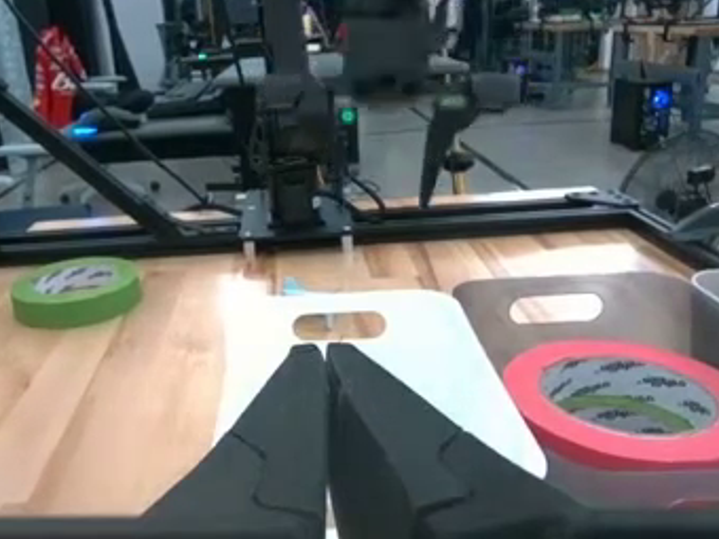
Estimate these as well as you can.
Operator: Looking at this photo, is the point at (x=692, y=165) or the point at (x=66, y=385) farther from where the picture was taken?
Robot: It's the point at (x=692, y=165).
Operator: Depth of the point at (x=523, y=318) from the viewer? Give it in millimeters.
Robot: 453 mm, roughly.
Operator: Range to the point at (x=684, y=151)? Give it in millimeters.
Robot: That's 2958 mm.
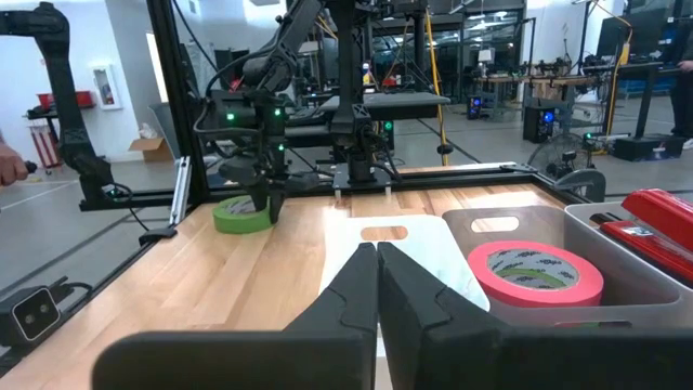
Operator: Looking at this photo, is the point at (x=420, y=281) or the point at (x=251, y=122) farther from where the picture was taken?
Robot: It's the point at (x=251, y=122).
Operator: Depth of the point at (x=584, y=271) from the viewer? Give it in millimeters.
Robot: 332 mm, roughly.
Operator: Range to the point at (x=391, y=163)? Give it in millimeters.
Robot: That's 778 mm.
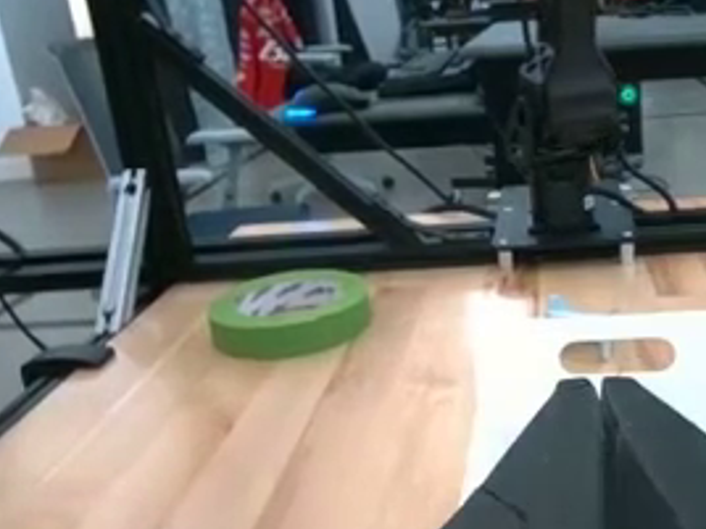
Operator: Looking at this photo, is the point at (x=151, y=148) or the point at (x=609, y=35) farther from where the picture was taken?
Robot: It's the point at (x=609, y=35).
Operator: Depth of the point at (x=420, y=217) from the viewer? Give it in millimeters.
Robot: 866 mm, roughly.
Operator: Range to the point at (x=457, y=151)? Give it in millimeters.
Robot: That's 1254 mm.
